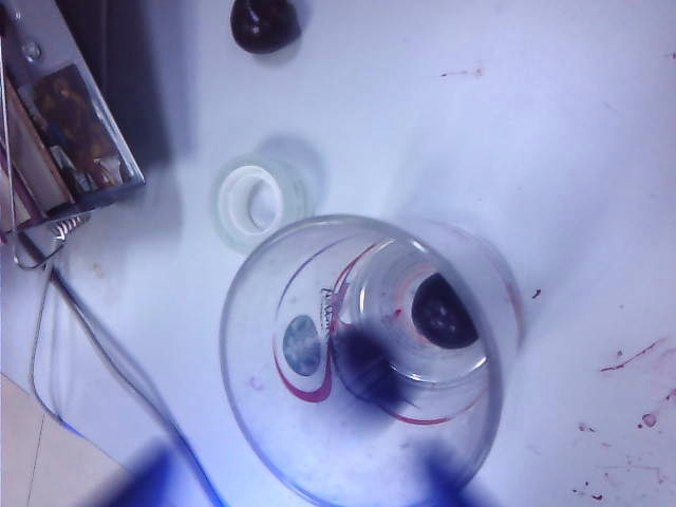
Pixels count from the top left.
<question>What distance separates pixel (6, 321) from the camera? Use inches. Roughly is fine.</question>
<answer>Roughly 13 in from the viewpoint.</answer>
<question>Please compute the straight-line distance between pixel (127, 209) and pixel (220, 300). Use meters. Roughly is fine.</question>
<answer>0.08 m or so.</answer>
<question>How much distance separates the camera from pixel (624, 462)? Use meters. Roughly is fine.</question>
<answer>I'd say 0.18 m.</answer>
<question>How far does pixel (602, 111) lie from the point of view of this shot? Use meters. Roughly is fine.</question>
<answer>0.17 m.</answer>
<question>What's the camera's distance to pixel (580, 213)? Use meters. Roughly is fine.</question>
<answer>Roughly 0.18 m.</answer>
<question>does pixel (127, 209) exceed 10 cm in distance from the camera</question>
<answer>Yes</answer>
